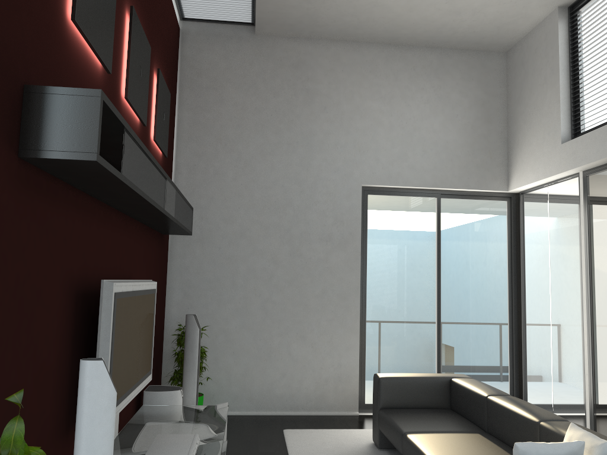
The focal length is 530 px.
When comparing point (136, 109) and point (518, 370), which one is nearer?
point (136, 109)

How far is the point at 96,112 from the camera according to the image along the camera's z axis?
2150 millimetres

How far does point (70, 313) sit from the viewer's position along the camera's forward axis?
279cm

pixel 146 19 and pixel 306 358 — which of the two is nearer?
pixel 146 19

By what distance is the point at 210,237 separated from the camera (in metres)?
6.11

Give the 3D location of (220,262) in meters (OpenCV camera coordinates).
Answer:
(-0.96, 0.41, 6.09)

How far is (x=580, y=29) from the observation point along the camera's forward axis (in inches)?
215

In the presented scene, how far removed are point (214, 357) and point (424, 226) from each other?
9.74ft

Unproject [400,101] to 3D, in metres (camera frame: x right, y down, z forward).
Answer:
(1.20, -1.56, 6.51)

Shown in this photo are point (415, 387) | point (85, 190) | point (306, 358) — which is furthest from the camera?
point (306, 358)

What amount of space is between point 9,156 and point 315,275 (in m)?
4.43

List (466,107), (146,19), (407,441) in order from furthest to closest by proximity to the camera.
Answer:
1. (466,107)
2. (146,19)
3. (407,441)

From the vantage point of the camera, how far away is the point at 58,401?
8.73 ft

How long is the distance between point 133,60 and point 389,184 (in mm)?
3539

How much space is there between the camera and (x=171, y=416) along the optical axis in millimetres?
4164

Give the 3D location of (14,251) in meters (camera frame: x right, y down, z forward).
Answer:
(-1.16, 0.10, 2.10)

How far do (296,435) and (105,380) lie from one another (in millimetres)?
3391

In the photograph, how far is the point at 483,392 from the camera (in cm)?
426

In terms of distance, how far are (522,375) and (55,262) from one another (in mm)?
5623

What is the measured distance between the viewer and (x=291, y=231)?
6213 mm

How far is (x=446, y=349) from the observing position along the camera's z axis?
6.39 m

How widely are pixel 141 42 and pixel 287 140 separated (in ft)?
8.34
